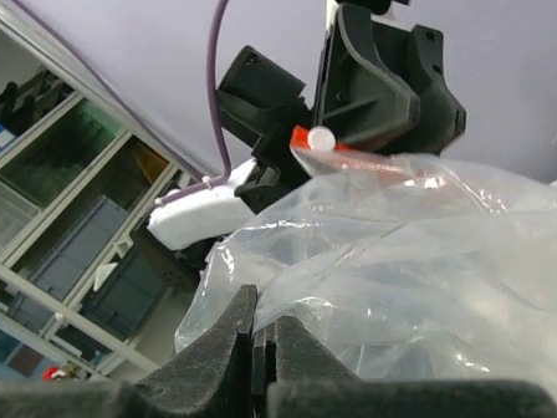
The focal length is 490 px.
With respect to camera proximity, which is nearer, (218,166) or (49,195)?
(218,166)

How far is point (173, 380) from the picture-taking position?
2.98 inches

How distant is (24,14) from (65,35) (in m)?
0.077

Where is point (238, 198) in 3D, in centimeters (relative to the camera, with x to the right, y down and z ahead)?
(-4.0, -1.0, 48.8)

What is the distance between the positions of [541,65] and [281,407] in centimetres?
69.9

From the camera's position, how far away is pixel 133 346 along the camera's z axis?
211.8 cm

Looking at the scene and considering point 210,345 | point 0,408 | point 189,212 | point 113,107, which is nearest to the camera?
point 0,408

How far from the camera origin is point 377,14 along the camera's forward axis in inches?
13.56

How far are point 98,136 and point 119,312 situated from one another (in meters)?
1.025

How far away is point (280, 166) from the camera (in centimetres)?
42.3

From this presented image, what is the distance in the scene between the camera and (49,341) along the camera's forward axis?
232.1 centimetres

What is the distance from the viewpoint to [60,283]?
208.5cm

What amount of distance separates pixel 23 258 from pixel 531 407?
2316mm

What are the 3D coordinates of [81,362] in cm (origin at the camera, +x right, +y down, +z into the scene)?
(-100.4, 78.3, 245.7)

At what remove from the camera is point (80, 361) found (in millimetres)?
2453

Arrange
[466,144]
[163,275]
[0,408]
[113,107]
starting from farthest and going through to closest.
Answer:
[113,107] → [466,144] → [163,275] → [0,408]

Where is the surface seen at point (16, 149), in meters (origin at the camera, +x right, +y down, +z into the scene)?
(-1.202, -0.270, 2.258)

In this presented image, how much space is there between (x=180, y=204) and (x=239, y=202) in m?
0.104

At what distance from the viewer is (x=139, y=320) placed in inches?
82.57

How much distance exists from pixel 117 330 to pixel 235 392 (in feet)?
7.033

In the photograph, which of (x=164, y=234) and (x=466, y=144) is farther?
(x=466, y=144)

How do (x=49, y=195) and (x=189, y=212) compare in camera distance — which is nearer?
(x=189, y=212)

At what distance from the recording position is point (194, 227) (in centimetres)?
57.6
